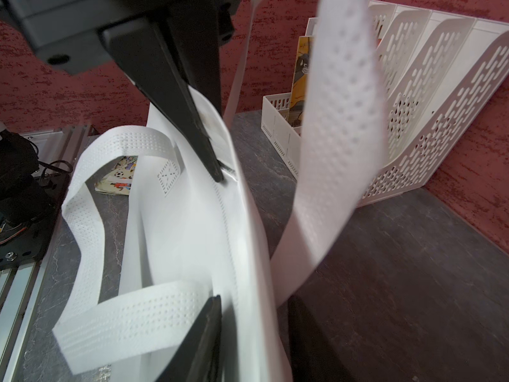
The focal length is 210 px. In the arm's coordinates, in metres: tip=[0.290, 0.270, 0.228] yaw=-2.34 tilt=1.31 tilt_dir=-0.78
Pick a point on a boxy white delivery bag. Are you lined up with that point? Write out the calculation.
Boxy white delivery bag: pixel (157, 303)
Where the gripper would land if lowered straight down: (253, 309)
Error right in the picture ≈ -0.045 m
Error up in the picture ≈ 0.003 m
Picture right, in the arm's axes = (cos(yaw), sin(yaw)) = (cos(-2.34), sin(-2.34)) = (-0.696, -0.718)
Picture up, in the arm's axes = (-sin(yaw), cos(yaw)) = (0.718, -0.696)
Move = error right × picture right + error up × picture up = -0.045 × (-0.696, -0.718) + 0.003 × (0.718, -0.696) = (0.033, 0.030) m
Goal = tip + move = (0.290, 0.270) + (0.033, 0.030) = (0.323, 0.300) m
Distance to move = √(0.033² + 0.030²) = 0.045 m
Lined up (within 0.02 m)? 0.045 ≥ 0.02, so no
